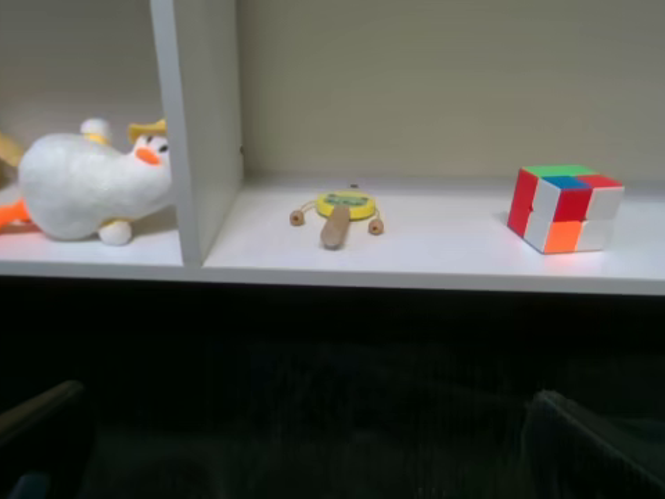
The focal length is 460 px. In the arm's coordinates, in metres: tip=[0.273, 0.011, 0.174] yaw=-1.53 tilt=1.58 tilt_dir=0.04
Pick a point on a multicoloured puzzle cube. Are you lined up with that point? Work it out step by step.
Multicoloured puzzle cube: pixel (561, 208)
Spot straight below the gripper: below the picture
Error right in the picture ≈ 0.168 m
Error up in the picture ≈ 0.215 m
Picture right, in the arm's axes = (cos(yaw), sin(yaw)) = (cos(-1.53), sin(-1.53)) = (0.041, -0.999)
Picture up, in the arm's axes = (-sin(yaw), cos(yaw)) = (0.999, 0.041)
Move = error right * picture right + error up * picture up = 0.168 * (0.041, -0.999) + 0.215 * (0.999, 0.041) = (0.222, -0.159) m
Target = tip + move = (0.273, 0.011) + (0.222, -0.159) = (0.495, -0.148) m
Distance to move = sqrt(0.222^2 + (-0.159)^2) = 0.273 m
Lined up (within 0.02 m)? 0.273 >= 0.02, so no
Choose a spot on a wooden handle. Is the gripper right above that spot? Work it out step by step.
Wooden handle: pixel (337, 219)
Spot straight below the gripper: below the picture
Error right in the picture ≈ 0.016 m
Error up in the picture ≈ 0.247 m
Picture right, in the arm's axes = (cos(yaw), sin(yaw)) = (cos(-1.53), sin(-1.53)) = (0.041, -0.999)
Picture up, in the arm's axes = (-sin(yaw), cos(yaw)) = (0.999, 0.041)
Move = error right * picture right + error up * picture up = 0.016 * (0.041, -0.999) + 0.247 * (0.999, 0.041) = (0.247, -0.006) m
Target = tip + move = (0.273, 0.011) + (0.247, -0.006) = (0.520, 0.005) m
Distance to move = sqrt(0.247^2 + (-0.006)^2) = 0.247 m
Lined up (within 0.02 m)? 0.247 >= 0.02, so no
